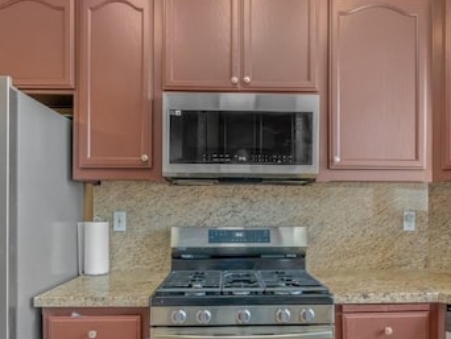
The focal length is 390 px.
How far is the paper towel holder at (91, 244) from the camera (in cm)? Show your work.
Edge pixels: (93, 220), (94, 275)
True size ≈ 29.7 cm
Apparent size = √((94 − 93)² + (275 − 220)²) = 55 px
Distance from the camera = focal length × true size ÷ apparent size = 390 × 29.7 ÷ 55 = 210.6 cm
